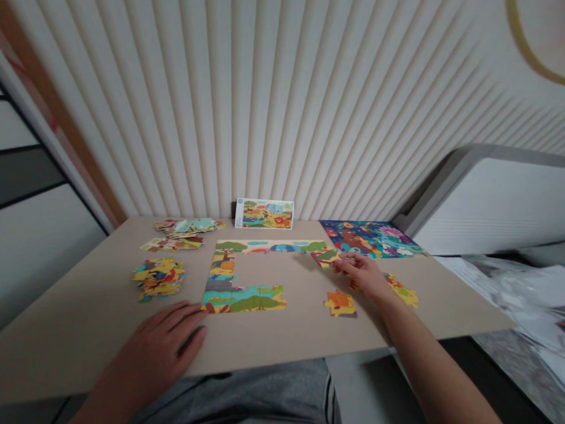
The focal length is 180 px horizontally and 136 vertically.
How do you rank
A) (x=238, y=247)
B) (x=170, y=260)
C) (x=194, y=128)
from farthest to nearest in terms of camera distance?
(x=194, y=128) > (x=238, y=247) > (x=170, y=260)

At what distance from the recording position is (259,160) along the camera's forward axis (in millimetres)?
1195

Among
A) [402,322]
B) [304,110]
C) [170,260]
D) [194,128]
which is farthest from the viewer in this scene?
[194,128]

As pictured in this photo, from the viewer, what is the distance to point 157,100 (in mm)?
1011

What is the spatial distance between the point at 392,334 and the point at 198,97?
1431 millimetres

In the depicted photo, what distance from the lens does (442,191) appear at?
55.8cm

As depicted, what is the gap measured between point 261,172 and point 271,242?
0.885 metres

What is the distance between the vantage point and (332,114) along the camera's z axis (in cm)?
99.4

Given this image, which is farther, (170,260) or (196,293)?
(170,260)

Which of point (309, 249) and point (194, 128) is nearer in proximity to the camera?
point (309, 249)

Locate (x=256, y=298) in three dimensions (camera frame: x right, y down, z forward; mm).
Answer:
(-50, 221, 352)

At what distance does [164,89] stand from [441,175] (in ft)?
4.522

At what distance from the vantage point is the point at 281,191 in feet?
4.348

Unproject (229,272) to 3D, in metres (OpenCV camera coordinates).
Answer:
(-0.116, 0.174, 0.400)

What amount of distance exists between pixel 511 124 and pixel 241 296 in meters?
0.871

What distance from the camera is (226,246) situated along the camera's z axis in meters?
0.473

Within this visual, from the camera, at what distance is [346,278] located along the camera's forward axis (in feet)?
1.374

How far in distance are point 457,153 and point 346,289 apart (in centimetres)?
59.1

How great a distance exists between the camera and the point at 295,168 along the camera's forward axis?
1.216 meters

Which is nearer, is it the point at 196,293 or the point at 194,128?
the point at 196,293

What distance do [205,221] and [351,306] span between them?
444 millimetres

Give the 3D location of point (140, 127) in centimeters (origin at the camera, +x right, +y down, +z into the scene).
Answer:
(-84.9, -67.4, 110.9)

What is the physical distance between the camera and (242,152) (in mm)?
1175
